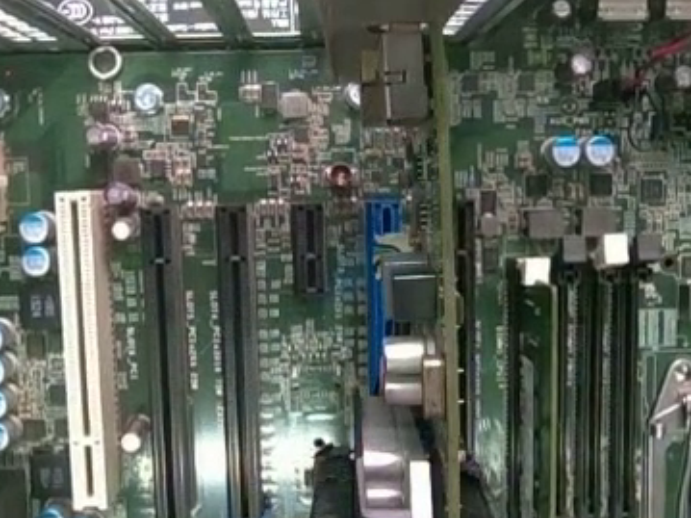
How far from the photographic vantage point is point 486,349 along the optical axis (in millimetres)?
217

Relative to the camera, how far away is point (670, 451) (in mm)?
222

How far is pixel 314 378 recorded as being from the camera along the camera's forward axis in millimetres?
218

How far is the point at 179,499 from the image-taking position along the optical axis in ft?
0.715

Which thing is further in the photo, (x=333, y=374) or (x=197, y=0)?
(x=333, y=374)

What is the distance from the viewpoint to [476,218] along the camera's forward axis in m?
0.214

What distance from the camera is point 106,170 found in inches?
8.28

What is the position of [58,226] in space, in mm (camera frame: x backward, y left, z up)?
(-199, 75, 9)

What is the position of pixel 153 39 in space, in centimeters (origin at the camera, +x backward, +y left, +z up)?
(-20.0, 5.1, 5.8)

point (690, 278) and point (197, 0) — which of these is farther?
point (690, 278)

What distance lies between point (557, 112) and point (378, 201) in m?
0.057

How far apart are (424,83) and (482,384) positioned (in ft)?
0.386

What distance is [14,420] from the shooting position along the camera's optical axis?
213 mm

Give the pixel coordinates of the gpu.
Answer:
(420, 349)

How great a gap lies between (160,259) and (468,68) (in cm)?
10.0

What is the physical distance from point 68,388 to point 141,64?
0.090m

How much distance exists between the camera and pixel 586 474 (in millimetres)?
222
